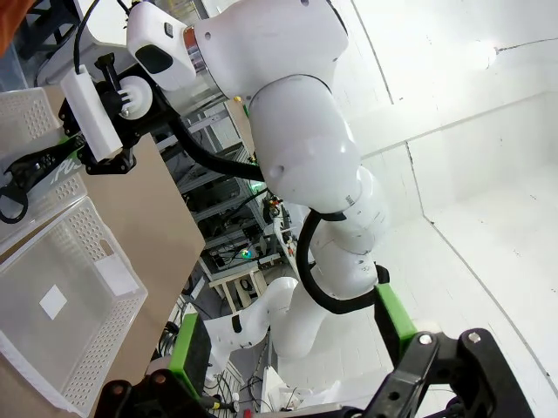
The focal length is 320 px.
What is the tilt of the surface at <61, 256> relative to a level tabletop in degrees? Roughly 1 deg.
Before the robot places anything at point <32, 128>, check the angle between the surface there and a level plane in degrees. Roughly 81 deg.
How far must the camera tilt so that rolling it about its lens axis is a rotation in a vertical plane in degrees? Roughly 9 deg.
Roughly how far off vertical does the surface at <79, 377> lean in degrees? Roughly 6 deg.
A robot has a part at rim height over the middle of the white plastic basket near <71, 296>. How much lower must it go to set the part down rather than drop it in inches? Roughly 2.7 inches.
